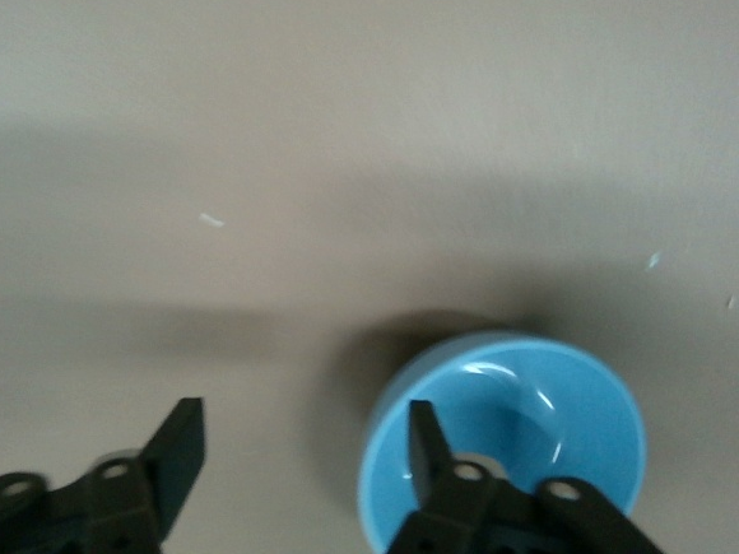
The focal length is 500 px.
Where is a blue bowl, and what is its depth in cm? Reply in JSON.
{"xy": [528, 401], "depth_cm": 24.7}
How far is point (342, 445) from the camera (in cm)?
26.0
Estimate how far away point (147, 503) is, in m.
0.099
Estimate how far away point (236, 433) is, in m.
0.253
